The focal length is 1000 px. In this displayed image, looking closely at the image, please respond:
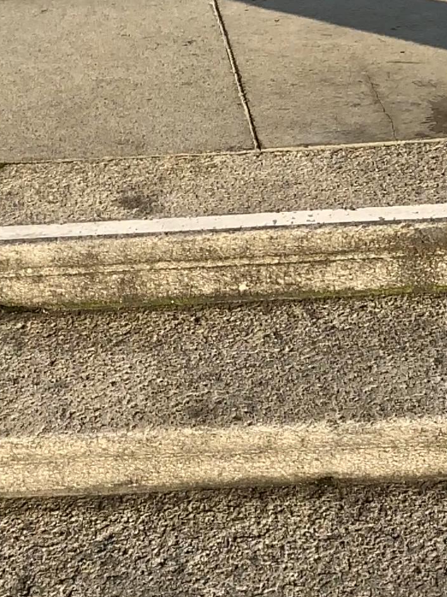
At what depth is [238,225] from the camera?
1.57 metres

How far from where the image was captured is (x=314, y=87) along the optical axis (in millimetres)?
2188

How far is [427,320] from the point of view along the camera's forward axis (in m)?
1.59

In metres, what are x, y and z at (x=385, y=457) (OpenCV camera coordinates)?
(0.22, 0.22, 1.39)

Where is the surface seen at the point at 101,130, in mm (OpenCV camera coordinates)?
(-243, -332, 1992)

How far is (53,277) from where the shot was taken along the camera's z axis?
5.19 feet

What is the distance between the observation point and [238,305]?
163cm

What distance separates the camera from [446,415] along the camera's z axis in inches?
54.2

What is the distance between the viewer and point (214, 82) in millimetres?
2241

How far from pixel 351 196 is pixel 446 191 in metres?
0.15

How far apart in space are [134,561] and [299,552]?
0.22m

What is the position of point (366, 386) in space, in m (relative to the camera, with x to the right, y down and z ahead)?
(0.20, 0.12, 1.43)

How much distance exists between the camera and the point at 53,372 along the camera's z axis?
147 centimetres

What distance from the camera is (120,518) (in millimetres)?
1393
